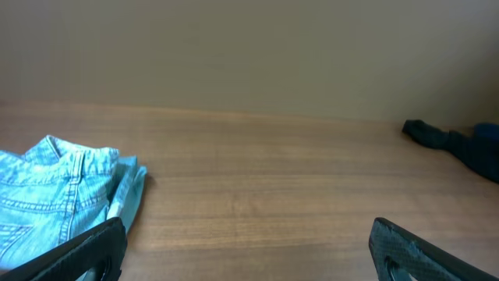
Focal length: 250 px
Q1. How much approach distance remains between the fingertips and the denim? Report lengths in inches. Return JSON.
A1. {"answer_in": 7.2}

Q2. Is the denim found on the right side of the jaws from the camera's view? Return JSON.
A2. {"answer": false}

